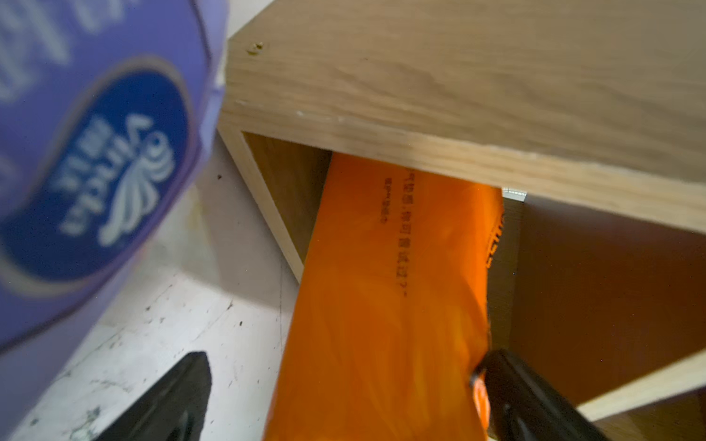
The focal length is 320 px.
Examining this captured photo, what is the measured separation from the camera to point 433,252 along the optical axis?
4.20 inches

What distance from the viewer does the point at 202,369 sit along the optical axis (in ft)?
0.314

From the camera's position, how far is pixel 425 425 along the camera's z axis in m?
0.088

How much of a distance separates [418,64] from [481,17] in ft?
0.104

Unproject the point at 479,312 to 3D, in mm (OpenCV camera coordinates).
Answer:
(39, 26, 101)

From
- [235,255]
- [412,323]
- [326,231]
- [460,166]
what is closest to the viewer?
[460,166]

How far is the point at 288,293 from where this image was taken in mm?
211

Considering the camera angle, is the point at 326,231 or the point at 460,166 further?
the point at 326,231

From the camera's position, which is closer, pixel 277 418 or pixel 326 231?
pixel 277 418

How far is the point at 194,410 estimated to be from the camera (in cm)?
9.1

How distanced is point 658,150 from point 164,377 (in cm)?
12.1

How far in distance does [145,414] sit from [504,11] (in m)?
0.144

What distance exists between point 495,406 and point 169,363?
11.8cm

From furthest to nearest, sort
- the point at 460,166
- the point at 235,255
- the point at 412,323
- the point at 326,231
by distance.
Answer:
the point at 235,255 → the point at 326,231 → the point at 412,323 → the point at 460,166

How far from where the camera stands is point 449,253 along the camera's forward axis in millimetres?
106

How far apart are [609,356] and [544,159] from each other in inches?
4.80

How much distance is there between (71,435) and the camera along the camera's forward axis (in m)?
0.101

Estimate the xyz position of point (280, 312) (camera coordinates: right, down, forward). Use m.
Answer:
(-0.047, 0.054, 0.208)

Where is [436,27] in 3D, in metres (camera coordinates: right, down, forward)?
(0.027, -0.060, 0.099)

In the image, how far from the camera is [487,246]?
11.5 centimetres

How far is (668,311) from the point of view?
109mm

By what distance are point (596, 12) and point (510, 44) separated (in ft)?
0.099
